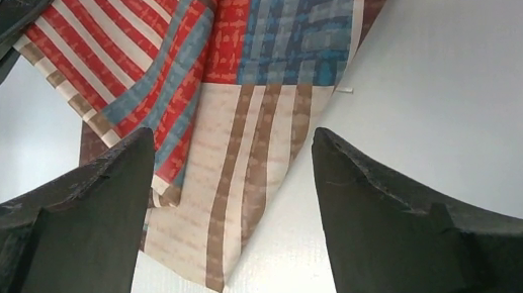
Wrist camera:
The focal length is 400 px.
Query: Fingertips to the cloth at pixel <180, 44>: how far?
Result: Estimated at 12.6 centimetres.
